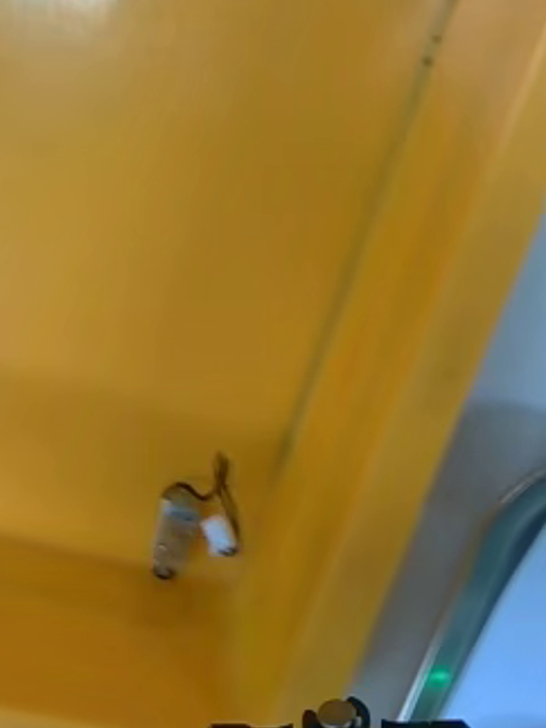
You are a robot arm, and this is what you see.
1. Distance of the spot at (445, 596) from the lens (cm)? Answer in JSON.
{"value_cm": 30.0}
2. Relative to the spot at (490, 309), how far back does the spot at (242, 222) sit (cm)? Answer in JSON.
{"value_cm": 5.6}
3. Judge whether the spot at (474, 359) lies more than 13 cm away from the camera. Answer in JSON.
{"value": true}
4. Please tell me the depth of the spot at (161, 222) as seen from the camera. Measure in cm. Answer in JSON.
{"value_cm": 24.8}
